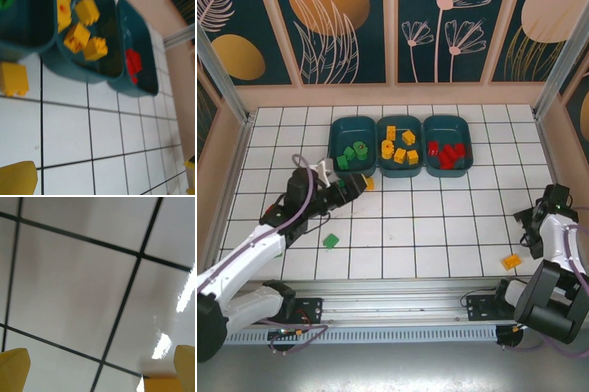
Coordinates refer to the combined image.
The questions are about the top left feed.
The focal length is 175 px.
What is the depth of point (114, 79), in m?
0.33
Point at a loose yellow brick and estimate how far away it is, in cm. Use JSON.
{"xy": [12, 78], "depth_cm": 23.2}
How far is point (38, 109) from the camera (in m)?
0.27
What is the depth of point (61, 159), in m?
0.28
